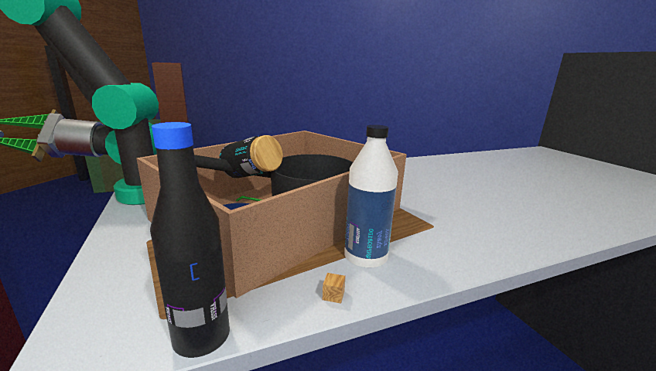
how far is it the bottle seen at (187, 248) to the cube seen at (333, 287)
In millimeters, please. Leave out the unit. 191
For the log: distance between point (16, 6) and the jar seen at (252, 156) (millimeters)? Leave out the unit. 460
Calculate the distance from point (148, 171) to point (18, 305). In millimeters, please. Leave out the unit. 1561
